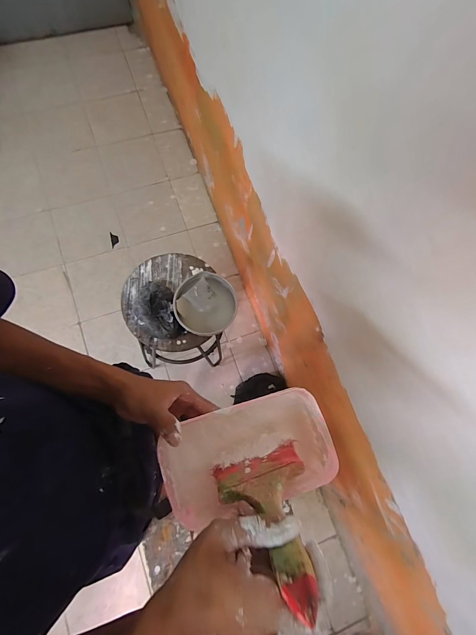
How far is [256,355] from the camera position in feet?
4.649

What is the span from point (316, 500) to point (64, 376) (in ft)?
4.208

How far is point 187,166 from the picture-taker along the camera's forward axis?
5.626 feet

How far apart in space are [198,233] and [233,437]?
1351 mm

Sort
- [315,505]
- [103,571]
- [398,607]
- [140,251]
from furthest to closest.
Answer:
1. [140,251]
2. [315,505]
3. [398,607]
4. [103,571]

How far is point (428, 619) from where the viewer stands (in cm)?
74.4

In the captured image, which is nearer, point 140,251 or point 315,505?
point 315,505

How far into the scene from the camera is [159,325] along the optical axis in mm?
909

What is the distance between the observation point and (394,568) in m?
0.851

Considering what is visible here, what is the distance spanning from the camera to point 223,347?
1.421m

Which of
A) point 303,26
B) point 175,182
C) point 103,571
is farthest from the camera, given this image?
point 175,182

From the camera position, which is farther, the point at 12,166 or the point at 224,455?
the point at 12,166

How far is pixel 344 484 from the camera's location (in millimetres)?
1008

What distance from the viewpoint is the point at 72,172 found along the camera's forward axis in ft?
5.462

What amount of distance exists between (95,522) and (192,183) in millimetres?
1658

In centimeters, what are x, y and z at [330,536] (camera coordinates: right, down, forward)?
(38.6, 92.5, 125.6)

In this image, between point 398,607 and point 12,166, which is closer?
point 398,607

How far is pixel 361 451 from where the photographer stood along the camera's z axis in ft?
2.609

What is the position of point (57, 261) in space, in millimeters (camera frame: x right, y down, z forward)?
(-898, -278, 1491)

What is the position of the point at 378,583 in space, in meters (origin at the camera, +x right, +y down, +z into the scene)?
(0.479, 0.910, 1.014)

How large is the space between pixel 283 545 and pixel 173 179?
5.960ft

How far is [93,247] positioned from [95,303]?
31.1 centimetres

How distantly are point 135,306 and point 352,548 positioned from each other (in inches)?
48.83
